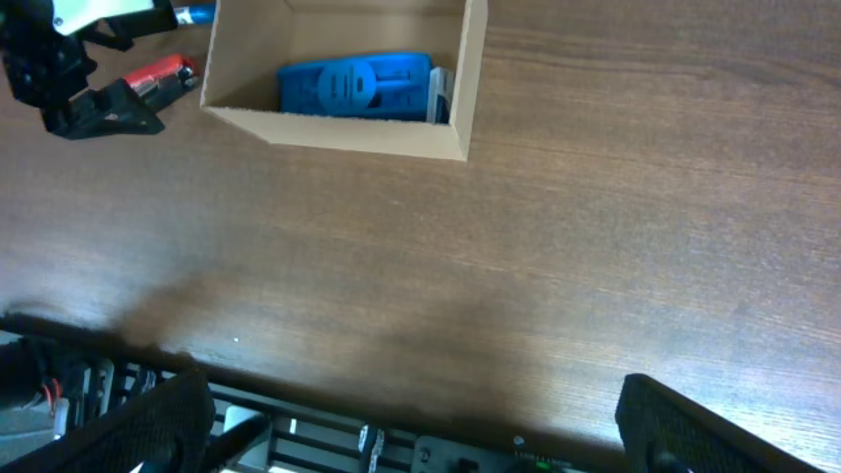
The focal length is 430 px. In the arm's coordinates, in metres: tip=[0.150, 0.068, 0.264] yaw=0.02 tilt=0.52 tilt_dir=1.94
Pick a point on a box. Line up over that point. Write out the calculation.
Box: at (272, 33)
Going straight down, the gripper lands at: (480, 293)
Error right in the picture ≈ -0.188 m
Error up in the picture ≈ 0.237 m
Picture right, in the arm's axes = (cos(yaw), sin(yaw)) = (cos(0.02), sin(0.02)) = (1.000, 0.020)
Picture up, in the arm's axes = (-sin(yaw), cos(yaw)) = (-0.020, 1.000)
Move = error right × picture right + error up × picture up = -0.188 × (1.000, 0.020) + 0.237 × (-0.020, 1.000) = (-0.193, 0.233) m
New position = tip + move = (0.150, 0.068) + (-0.193, 0.233) = (-0.043, 0.301) m
Distance to move = √((-0.193)² + 0.233²) = 0.303 m
Lined up before moving (within 0.02 m)? 0.303 ≥ 0.02, so no
